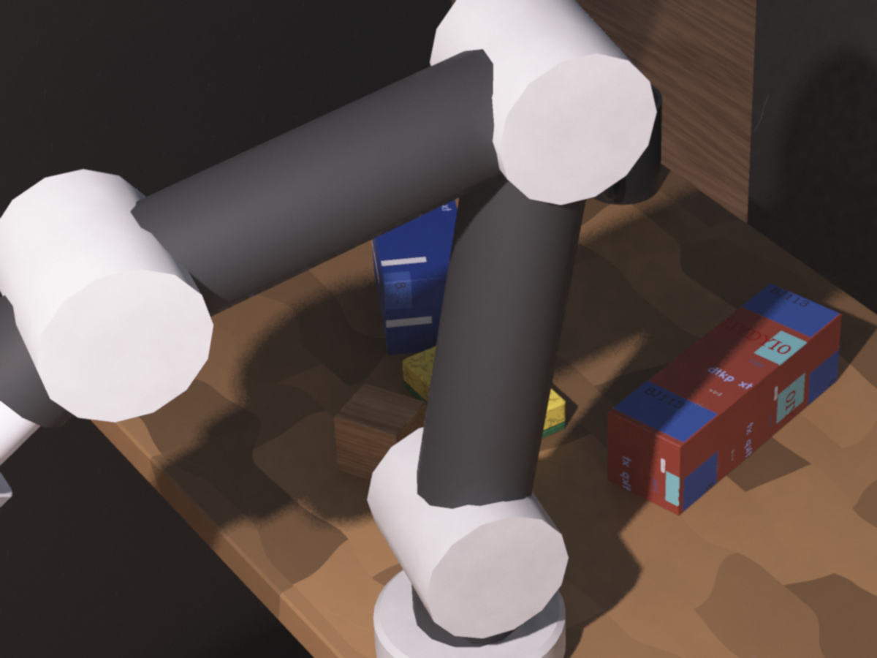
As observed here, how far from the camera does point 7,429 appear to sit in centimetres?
145.2

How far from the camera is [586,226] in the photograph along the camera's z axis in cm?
217.1

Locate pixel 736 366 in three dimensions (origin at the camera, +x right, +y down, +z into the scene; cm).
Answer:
(21.6, 2.7, 190.6)

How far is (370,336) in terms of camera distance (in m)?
2.058

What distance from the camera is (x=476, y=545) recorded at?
1645mm

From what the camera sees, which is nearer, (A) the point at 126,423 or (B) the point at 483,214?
(B) the point at 483,214

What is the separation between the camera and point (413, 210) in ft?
4.876

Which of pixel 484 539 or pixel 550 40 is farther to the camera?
pixel 484 539

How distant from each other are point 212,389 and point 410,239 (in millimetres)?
193

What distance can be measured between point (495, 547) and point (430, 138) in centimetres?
30.6

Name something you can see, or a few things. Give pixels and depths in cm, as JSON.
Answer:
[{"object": "box", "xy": [722, 398], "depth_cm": 187.6}]

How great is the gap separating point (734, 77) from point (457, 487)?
85.91 inches

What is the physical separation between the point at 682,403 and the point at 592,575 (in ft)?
0.472

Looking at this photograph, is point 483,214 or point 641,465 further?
point 641,465

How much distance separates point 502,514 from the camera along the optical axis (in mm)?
1645

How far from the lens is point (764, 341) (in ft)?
6.327

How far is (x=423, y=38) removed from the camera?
2.476 meters

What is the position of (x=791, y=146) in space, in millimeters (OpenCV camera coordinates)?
(320, -166, 2387)
